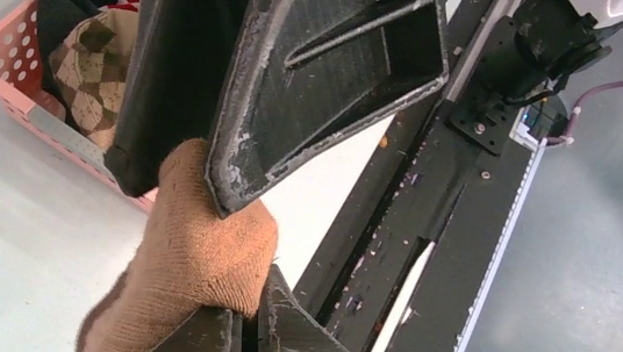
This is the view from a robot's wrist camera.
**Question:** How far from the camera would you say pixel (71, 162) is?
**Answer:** roughly 416 mm

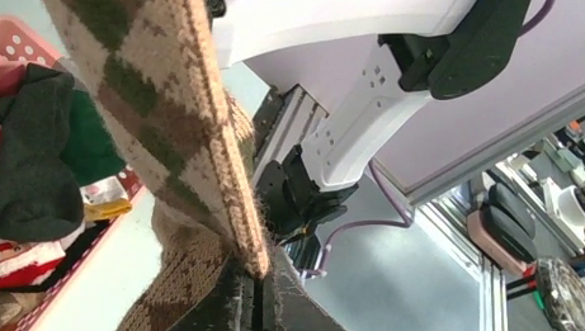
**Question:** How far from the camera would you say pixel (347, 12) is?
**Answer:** roughly 335 mm

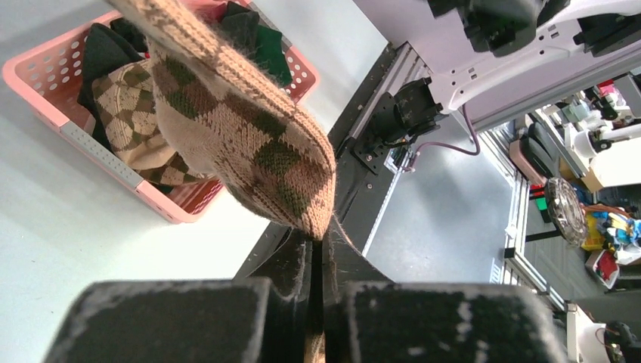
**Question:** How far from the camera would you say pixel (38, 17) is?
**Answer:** roughly 371 mm

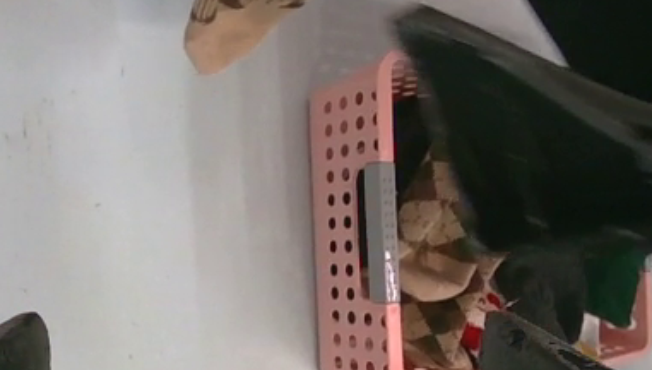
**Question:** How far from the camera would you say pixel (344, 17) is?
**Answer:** roughly 525 mm

